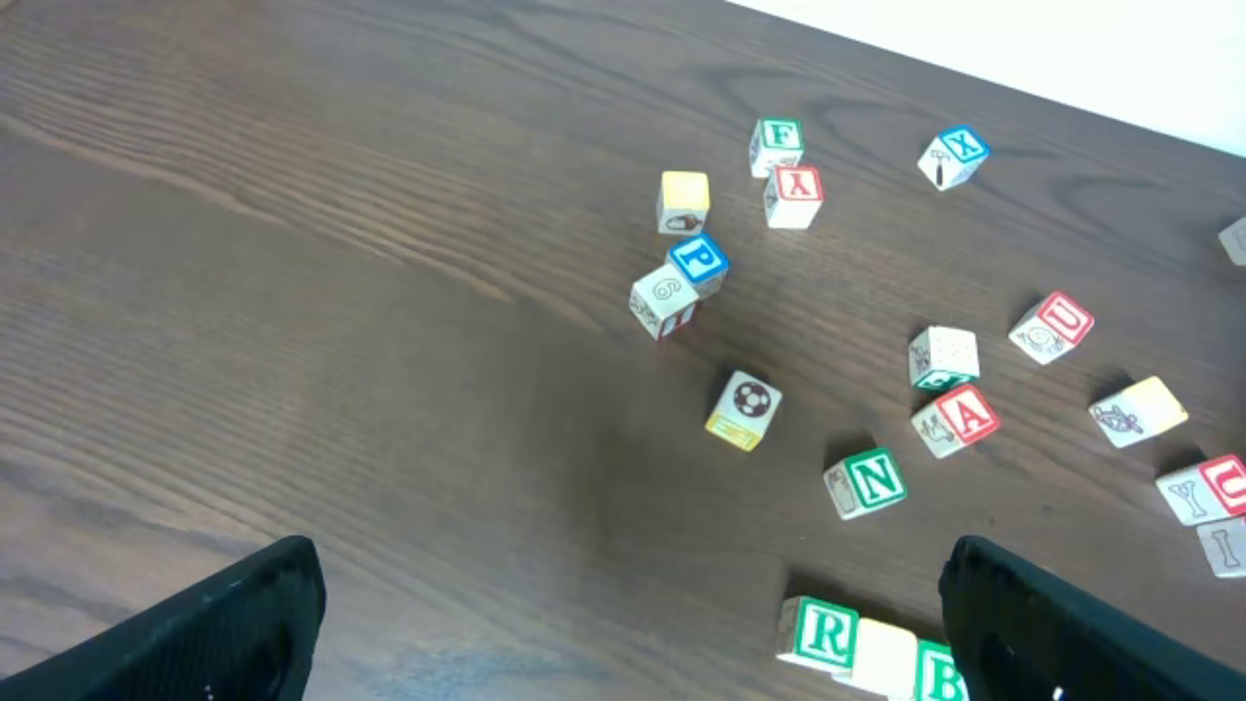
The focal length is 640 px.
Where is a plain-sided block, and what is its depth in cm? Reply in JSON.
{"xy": [1139, 411], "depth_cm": 37.7}
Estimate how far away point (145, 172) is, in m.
0.424
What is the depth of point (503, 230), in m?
0.427
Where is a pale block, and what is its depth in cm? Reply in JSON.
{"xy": [941, 349], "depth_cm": 38.2}
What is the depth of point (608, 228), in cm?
43.6
